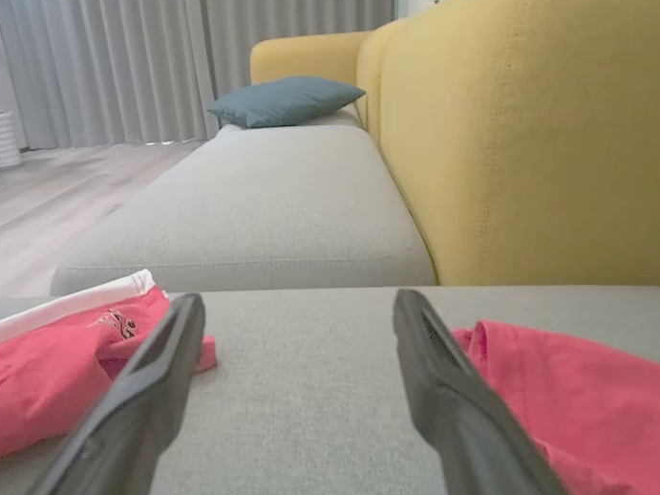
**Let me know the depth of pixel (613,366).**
Pixel (613,366) sits about 0.248 metres away.

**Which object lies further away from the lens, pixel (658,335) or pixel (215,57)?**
Pixel (215,57) is deeper.

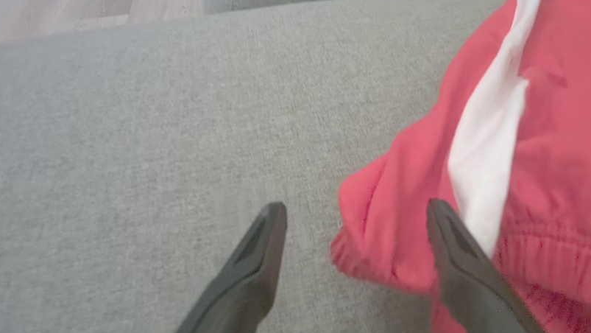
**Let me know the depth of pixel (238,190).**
Pixel (238,190) sits about 0.165 metres away.

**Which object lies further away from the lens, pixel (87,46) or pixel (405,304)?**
Pixel (87,46) is deeper.

